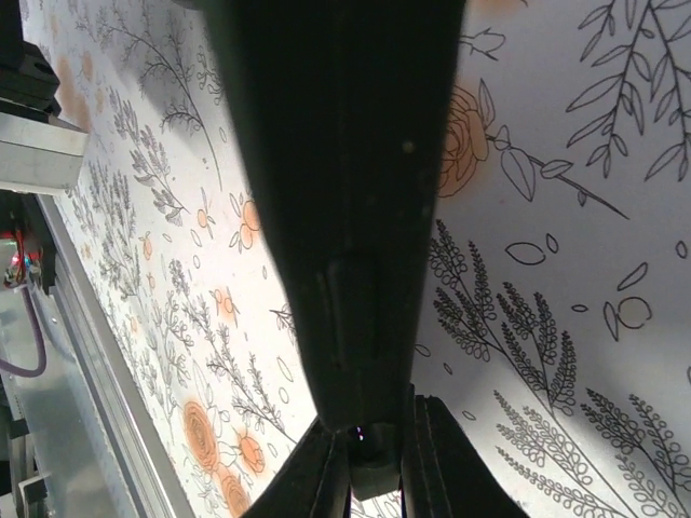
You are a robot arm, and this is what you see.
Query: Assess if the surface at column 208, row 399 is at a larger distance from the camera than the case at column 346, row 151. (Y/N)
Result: Y
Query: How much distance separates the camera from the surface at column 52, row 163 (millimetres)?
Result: 171 millimetres
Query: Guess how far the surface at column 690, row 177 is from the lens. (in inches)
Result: 2.8 inches
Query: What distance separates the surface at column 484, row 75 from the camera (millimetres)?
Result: 97 millimetres
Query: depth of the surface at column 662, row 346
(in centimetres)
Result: 7.9 centimetres
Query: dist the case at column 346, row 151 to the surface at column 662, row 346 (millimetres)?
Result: 70 millimetres
